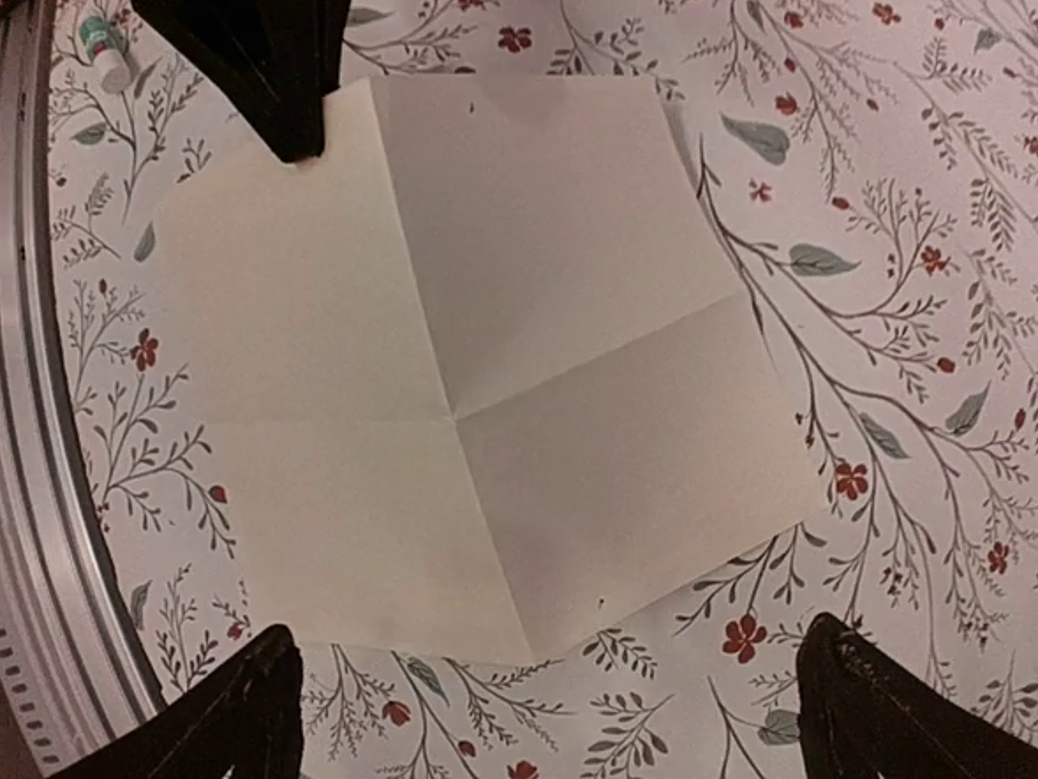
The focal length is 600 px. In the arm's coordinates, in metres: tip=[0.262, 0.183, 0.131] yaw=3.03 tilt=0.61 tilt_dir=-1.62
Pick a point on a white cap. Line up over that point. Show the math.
White cap: at (110, 64)
Going straight down, the gripper lands at: (562, 565)
Error right in the picture ≈ -0.248 m
Error up in the picture ≈ 0.247 m
Picture right, in the arm's axes = (cos(yaw), sin(yaw)) = (cos(3.03), sin(3.03)) = (-0.994, 0.111)
Picture up, in the arm's axes = (-sin(yaw), cos(yaw)) = (-0.111, -0.994)
Move = error right * picture right + error up * picture up = -0.248 * (-0.994, 0.111) + 0.247 * (-0.111, -0.994) = (0.219, -0.273) m
Target = tip + move = (0.262, 0.183) + (0.219, -0.273) = (0.481, -0.090) m
Distance to move = sqrt(0.219^2 + (-0.273)^2) = 0.350 m
Lined up already (within 0.02 m)? 0.350 >= 0.02, so no
